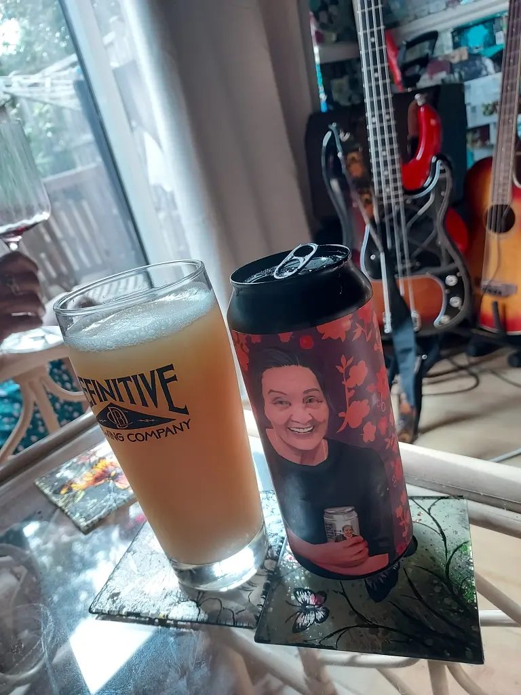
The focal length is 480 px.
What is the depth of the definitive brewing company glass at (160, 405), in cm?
25.1
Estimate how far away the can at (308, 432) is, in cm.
23.7
